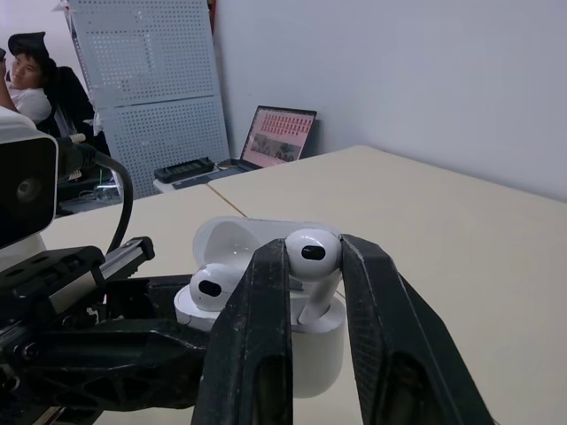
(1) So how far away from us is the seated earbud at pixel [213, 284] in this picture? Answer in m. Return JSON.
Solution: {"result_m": 0.105}
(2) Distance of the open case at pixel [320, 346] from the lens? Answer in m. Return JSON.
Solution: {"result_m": 0.101}
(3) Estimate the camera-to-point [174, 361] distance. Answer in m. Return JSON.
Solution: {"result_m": 0.088}
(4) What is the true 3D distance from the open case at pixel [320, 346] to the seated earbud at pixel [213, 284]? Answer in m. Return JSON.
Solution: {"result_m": 0.037}
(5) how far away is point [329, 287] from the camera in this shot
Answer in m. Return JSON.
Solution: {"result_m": 0.098}
